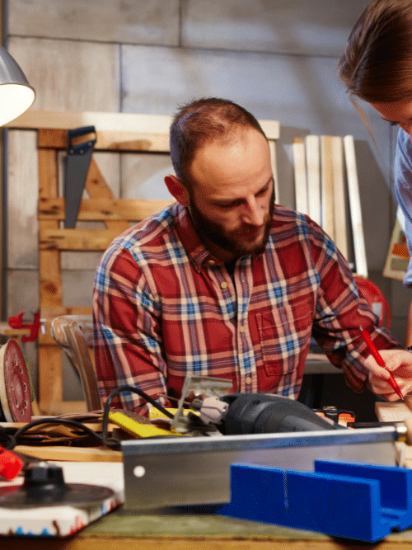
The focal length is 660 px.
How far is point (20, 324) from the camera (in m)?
3.398
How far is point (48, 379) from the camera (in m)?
3.779
